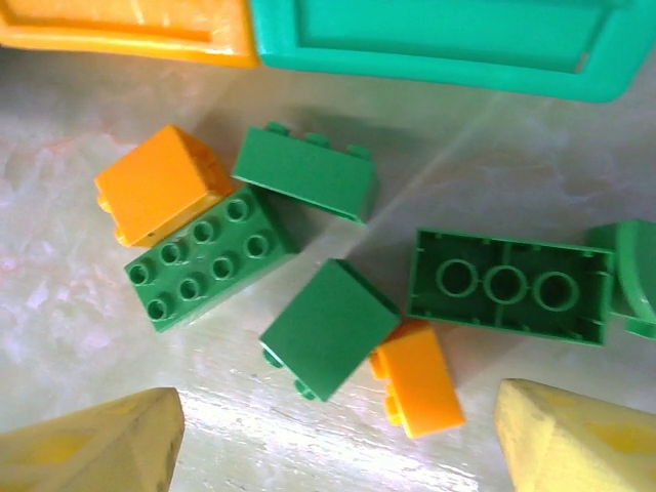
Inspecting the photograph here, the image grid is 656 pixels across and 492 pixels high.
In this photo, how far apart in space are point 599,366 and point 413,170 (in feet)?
0.334

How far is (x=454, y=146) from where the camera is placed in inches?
6.31

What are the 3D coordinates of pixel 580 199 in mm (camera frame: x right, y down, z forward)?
(95, -18, 151)

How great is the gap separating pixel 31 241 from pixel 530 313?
0.227m

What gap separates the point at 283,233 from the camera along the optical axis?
0.162 m

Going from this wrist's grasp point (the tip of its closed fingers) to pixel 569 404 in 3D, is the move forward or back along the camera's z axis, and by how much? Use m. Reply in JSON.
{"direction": "back", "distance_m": 0.018}

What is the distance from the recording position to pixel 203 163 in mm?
157

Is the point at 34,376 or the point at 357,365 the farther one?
the point at 34,376

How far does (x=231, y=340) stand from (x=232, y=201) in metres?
0.063

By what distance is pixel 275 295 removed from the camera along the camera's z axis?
0.171 m

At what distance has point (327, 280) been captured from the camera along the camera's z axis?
13.5 cm

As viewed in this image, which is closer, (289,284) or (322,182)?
(322,182)

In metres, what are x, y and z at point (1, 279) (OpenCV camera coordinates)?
(-0.165, 0.016, 0.198)

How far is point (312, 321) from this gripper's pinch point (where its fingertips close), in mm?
45

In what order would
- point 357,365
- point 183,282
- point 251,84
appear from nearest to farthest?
point 357,365
point 183,282
point 251,84

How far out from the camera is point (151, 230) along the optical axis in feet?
0.486

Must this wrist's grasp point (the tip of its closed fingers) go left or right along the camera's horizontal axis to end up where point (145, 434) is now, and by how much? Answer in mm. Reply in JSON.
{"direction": "left", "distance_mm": 38}

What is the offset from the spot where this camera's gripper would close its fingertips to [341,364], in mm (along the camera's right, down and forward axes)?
(2, 3, 40)

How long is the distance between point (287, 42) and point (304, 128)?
42mm

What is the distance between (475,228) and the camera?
6.20 inches

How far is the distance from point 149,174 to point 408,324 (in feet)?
0.363

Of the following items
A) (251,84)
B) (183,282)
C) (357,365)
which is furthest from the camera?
(251,84)

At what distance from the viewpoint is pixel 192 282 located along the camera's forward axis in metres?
0.153

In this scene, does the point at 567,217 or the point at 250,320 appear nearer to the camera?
the point at 567,217

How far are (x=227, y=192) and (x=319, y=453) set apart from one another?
11.4cm

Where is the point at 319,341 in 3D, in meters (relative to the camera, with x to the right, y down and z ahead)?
(-0.004, 0.032, 0.135)

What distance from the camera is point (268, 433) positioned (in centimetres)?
17.0
